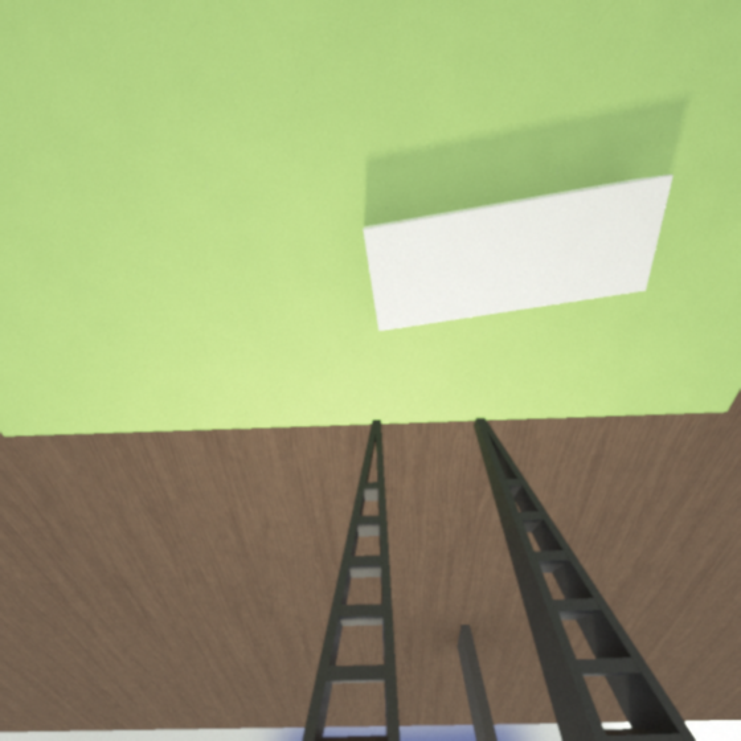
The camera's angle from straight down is 27 degrees.
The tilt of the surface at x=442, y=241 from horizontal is 0 degrees.
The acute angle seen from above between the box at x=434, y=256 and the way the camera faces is 81 degrees.
